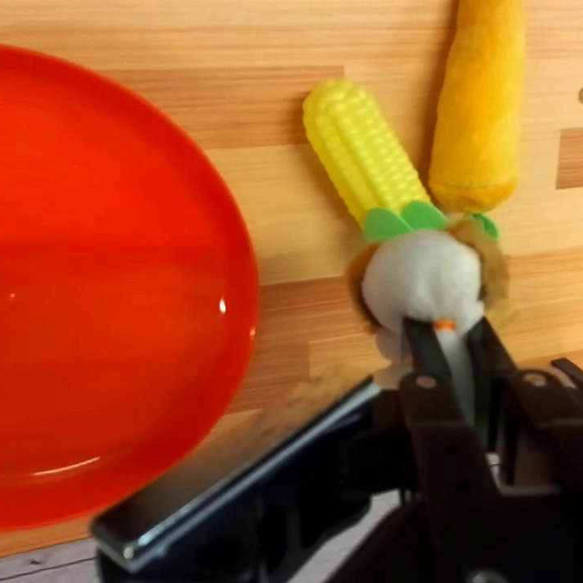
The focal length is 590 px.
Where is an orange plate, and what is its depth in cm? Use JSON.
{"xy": [30, 283], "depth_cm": 23.2}
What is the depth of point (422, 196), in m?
0.240
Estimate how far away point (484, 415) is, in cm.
14.3
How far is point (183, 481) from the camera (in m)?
0.095
